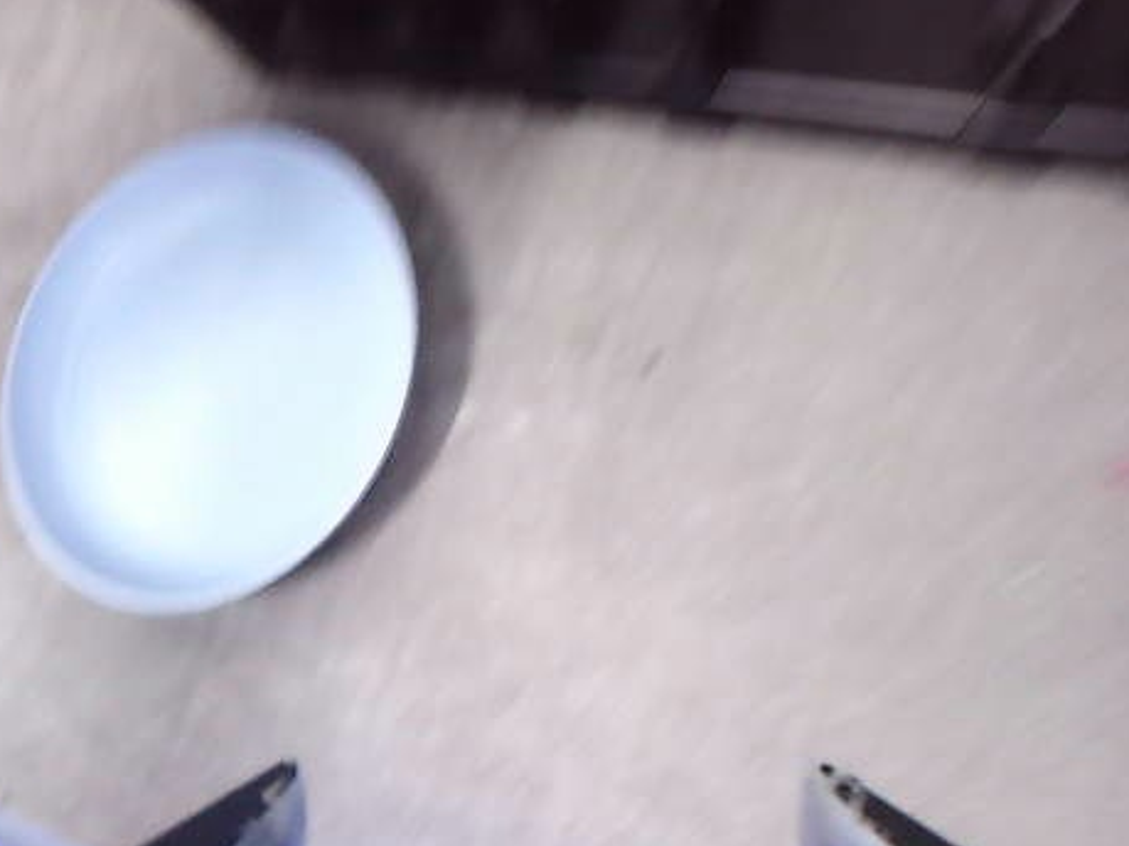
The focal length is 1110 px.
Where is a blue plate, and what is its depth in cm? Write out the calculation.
Pixel: (212, 360)
Endpoints: (94, 602), (324, 142)
Apparent size = √((324 − 94)² + (602 − 142)²) = 514 px
Physical size ≈ 20.3 cm
Depth = focal length × physical size / apparent size = 1110 × 20.3 / 514 = 43.8 cm
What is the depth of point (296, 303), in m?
0.457
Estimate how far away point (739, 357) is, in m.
0.387
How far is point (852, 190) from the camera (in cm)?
38.4
